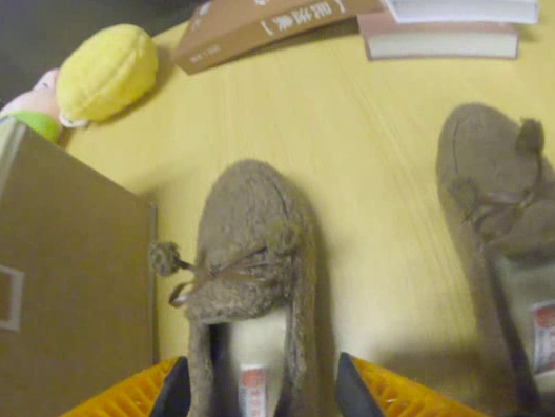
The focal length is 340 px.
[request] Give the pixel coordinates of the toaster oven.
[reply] I can't tell, because I don't see any toaster oven.
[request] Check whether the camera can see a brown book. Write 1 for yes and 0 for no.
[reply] 1
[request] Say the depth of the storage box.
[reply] 17.0 cm.
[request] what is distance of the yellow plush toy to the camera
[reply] 37.6 cm.
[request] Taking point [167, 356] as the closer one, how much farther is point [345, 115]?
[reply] 6.9 cm.
